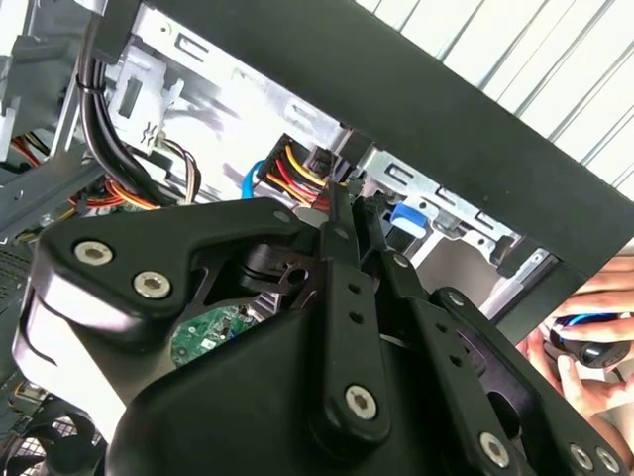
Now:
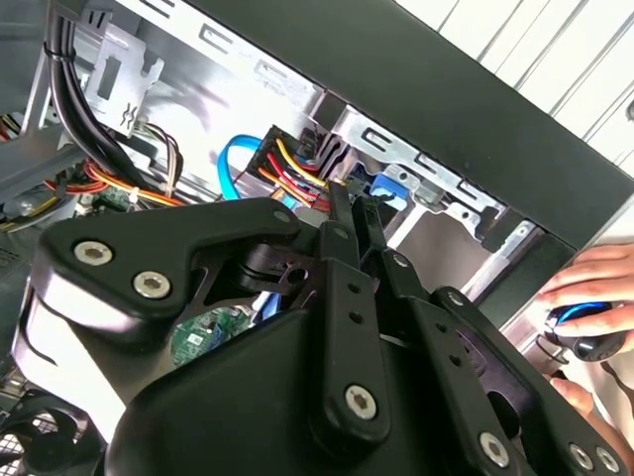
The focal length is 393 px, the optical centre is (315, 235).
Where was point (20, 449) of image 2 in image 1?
[41, 451]
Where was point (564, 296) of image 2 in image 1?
[573, 306]
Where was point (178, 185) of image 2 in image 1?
[196, 199]
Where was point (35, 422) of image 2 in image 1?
[54, 425]
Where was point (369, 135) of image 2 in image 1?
[392, 170]
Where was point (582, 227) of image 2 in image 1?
[595, 256]
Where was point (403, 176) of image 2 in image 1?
[423, 205]
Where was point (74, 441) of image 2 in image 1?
[93, 443]
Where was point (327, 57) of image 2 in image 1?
[354, 99]
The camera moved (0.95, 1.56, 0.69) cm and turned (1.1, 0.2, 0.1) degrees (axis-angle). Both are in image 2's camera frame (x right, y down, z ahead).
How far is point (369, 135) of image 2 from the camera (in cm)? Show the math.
Same point in image 1: (392, 170)
Lens distortion: small
With the camera's turn undone = (392, 170) rotated by (-1.1, -0.2, -0.1) degrees = (390, 178)
Parallax in y = 178 − 135 = 43 px
Pixels from centre = 178 − 235 = -57 px
Depth = (focal length × move down − pixels from centre × move ahead) / parallax = (393 × 1.56 − (-57) × 0.69) / 43 = (613.08 − (-39.33)) / 43 = 652.41 / 43 = 15.2 cm
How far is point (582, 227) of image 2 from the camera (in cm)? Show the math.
Same point in image 1: (595, 256)
Lens distortion: small
With the camera's turn undone = (595, 256) rotated by (-1.1, -0.2, -0.1) degrees = (593, 263)
Parallax in y = 263 − 227 = 36 px
Pixels from centre = 263 − 235 = 28 px
Depth = (focal length × move down − pixels from centre × move ahead) / parallax = (393 × 1.56 − 28 × 0.69) / 36 = (613.08 − 19.32) / 36 = 593.76 / 36 = 16.5 cm
